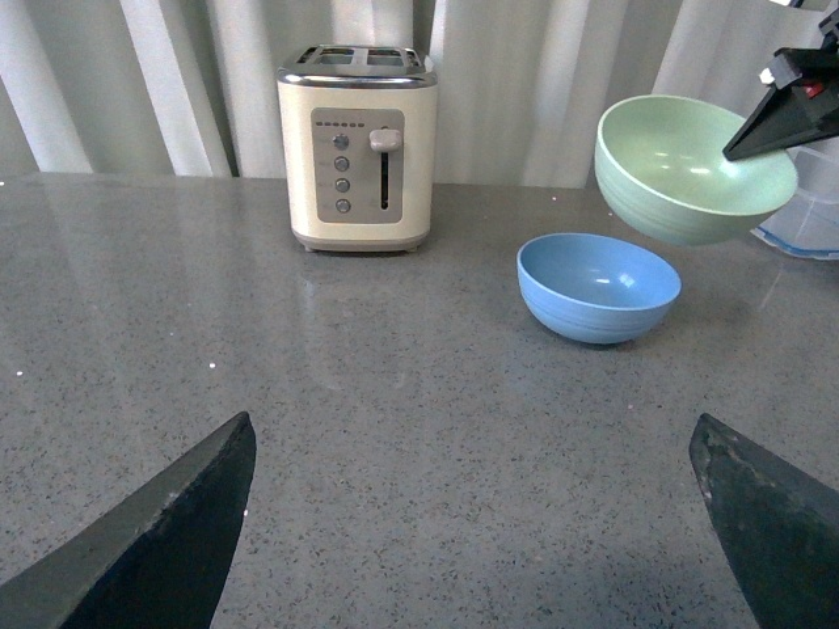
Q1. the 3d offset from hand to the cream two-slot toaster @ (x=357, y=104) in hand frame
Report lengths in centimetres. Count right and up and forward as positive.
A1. [-6.3, 0.6, 42.1]

